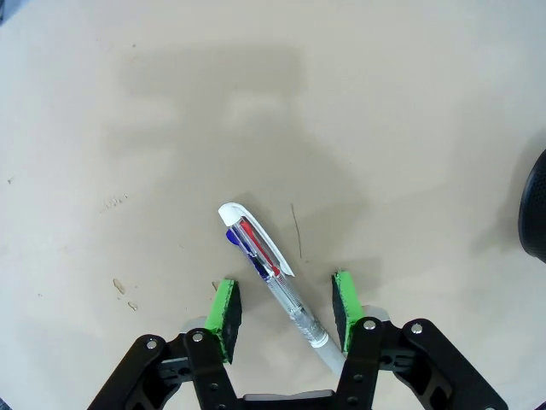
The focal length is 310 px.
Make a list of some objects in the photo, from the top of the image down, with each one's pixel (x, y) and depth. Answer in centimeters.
- black round object: [531, 223]; 13.7 cm
- white multicolor pen: [245, 231]; 13.6 cm

